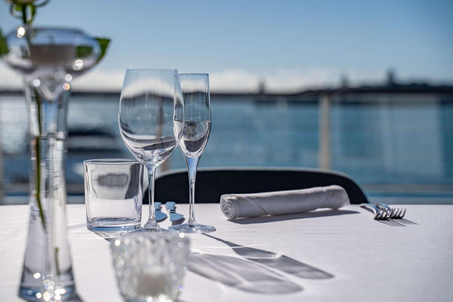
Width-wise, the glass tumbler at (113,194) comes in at 77 millimeters.
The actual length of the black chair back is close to 430 millimeters.
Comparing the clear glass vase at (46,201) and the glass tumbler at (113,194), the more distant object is the glass tumbler.
